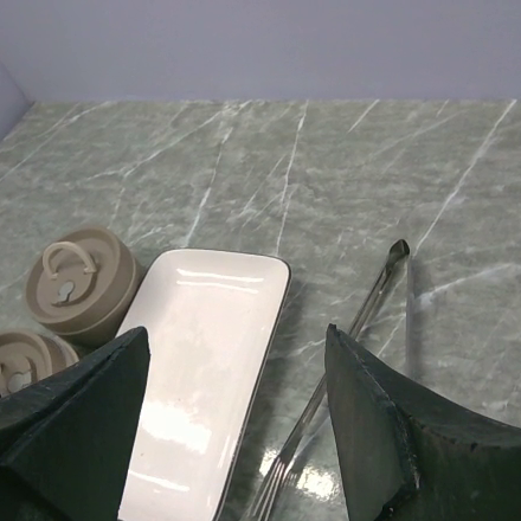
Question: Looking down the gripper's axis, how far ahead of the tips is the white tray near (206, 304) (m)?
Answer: around 0.192m

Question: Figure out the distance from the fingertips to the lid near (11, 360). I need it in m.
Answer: around 0.344m

